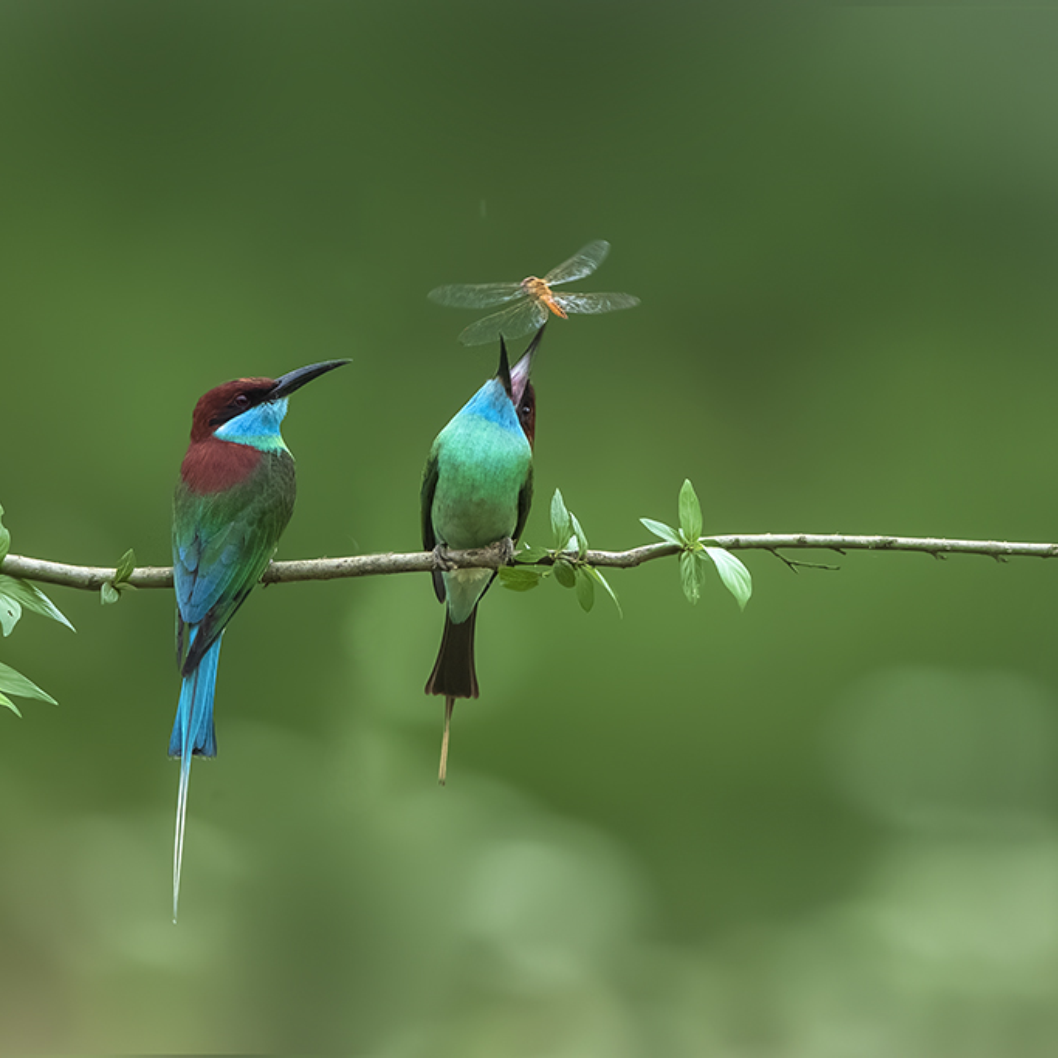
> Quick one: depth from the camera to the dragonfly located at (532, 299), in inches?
32.4
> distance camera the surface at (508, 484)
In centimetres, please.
85.0
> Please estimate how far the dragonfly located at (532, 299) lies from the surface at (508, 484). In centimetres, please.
9.7
